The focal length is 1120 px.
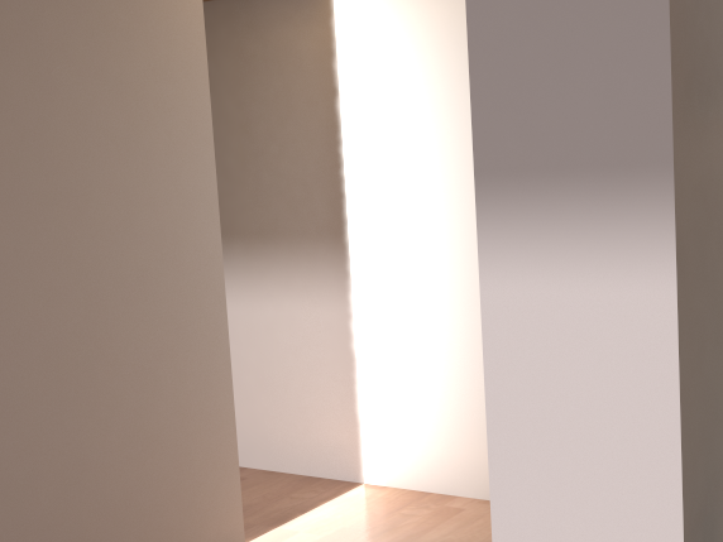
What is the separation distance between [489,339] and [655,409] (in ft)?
1.17

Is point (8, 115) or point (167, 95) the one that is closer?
point (8, 115)

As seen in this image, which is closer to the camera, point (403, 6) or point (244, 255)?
point (403, 6)

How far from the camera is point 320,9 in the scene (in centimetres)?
591

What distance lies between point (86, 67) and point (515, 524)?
8.85ft

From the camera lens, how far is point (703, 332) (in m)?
2.19

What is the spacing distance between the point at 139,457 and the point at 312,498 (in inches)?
64.5

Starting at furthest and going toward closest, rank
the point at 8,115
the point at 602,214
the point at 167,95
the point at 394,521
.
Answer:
the point at 394,521 > the point at 167,95 > the point at 8,115 > the point at 602,214

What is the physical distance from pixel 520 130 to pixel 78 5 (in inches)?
100

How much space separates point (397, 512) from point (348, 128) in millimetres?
1999

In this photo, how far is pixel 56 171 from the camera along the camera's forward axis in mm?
4110

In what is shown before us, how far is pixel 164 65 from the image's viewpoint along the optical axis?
4.60m

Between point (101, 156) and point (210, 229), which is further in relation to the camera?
point (210, 229)

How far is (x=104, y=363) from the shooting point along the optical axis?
14.1 feet

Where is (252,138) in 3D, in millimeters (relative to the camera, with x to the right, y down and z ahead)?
(-612, -741, 6263)

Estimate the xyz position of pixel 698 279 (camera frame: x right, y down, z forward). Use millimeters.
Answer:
(642, 17, 2163)

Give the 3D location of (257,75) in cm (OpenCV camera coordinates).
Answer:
(-58, -108, 619)

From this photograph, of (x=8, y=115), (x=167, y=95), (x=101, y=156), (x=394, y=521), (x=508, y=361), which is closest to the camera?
(x=508, y=361)

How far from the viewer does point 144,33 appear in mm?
4498

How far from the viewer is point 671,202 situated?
2.04 m

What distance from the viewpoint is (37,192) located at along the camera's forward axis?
4038 millimetres

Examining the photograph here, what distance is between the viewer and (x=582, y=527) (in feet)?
7.27

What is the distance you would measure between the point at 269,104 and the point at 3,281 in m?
2.57
